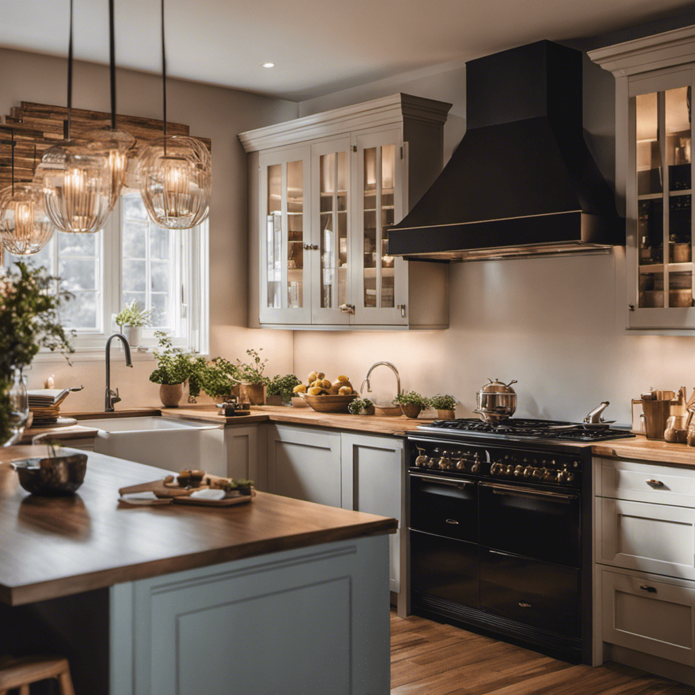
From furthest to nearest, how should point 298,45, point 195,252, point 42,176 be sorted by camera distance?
point 195,252, point 298,45, point 42,176

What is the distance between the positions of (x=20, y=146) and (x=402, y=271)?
88.7 inches

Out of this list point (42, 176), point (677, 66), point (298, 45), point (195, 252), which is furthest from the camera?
point (195, 252)

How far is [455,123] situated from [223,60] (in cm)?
140

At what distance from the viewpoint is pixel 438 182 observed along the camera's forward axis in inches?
177

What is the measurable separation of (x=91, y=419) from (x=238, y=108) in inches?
91.1

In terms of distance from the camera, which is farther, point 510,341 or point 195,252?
point 195,252

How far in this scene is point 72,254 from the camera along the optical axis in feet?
17.0

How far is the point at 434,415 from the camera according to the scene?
4.93m

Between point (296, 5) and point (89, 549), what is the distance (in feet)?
9.56

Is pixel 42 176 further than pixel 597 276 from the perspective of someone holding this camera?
No

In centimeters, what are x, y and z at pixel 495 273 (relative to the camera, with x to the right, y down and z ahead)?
(82, -41, 471)

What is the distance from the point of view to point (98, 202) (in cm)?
253

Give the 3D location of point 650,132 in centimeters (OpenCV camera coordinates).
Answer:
(134, -95, 378)

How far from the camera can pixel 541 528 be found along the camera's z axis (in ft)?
12.2

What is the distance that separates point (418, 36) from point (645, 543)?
108 inches

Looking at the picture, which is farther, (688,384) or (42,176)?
(688,384)

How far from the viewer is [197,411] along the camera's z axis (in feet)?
16.9

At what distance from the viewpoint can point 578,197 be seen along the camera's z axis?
3766 millimetres

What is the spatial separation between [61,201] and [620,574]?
261 cm

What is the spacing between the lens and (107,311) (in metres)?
5.26

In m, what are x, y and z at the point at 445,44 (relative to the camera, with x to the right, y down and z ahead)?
(0.53, -1.62, 4.57)

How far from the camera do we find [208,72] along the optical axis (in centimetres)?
527
